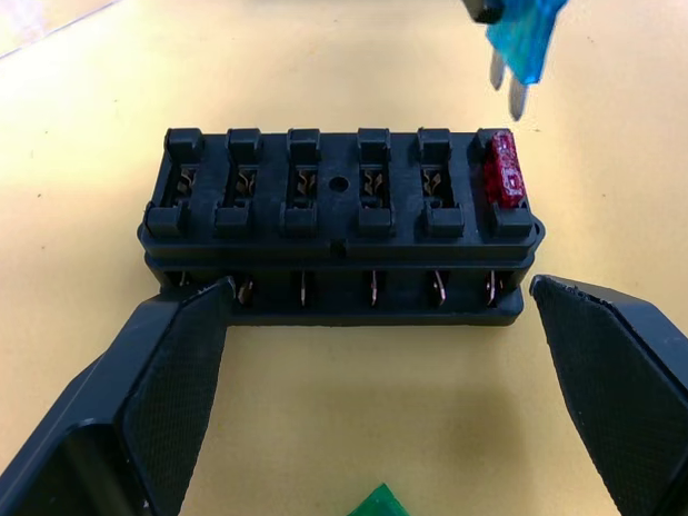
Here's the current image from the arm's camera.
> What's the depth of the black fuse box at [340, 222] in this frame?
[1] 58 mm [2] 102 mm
2
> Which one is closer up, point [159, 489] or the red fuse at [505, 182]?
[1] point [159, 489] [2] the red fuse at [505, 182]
1
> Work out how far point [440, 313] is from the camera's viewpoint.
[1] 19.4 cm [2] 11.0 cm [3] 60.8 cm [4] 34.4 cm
2
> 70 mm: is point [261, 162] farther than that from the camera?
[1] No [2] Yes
2
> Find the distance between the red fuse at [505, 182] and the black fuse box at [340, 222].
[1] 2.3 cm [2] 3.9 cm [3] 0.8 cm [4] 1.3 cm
2
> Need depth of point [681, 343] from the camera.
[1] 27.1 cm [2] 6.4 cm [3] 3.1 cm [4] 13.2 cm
2
